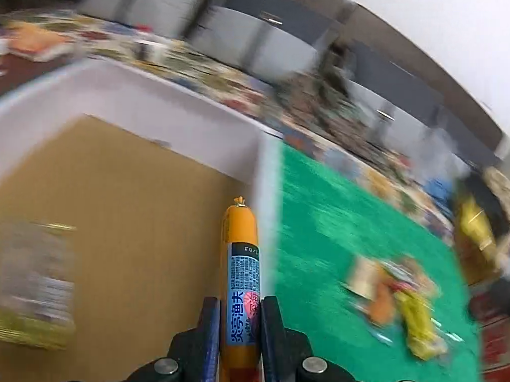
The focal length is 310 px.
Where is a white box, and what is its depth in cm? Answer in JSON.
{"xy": [184, 108], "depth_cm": 42.9}
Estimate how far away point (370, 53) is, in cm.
119.1
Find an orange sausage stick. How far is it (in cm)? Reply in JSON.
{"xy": [241, 283], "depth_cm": 11.5}
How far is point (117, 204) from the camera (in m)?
0.36
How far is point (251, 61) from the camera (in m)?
1.18
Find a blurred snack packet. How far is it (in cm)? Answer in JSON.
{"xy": [28, 283], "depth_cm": 20.7}
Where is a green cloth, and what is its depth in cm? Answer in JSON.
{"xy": [326, 234], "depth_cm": 51.6}
